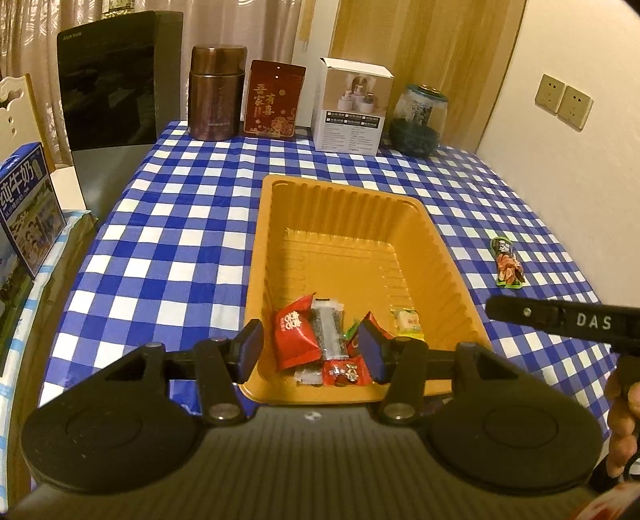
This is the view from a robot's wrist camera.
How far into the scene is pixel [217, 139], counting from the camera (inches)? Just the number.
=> 21.9
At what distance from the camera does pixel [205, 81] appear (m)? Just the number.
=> 0.476
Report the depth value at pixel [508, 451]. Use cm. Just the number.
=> 3.9
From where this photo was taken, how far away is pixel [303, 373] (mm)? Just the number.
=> 237
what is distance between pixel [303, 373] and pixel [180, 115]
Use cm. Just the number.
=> 96.2
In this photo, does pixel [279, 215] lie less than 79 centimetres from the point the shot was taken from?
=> Yep
